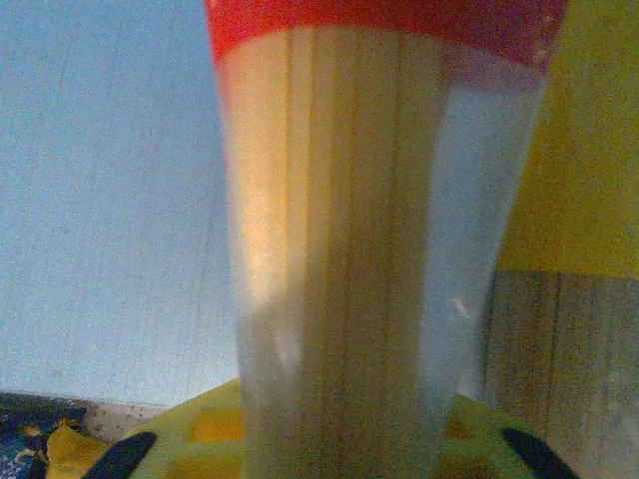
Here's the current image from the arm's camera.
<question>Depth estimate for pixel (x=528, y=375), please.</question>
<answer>0.111 metres</answer>
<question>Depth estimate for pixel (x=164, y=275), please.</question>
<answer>0.128 metres</answer>
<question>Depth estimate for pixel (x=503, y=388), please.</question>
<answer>0.115 metres</answer>
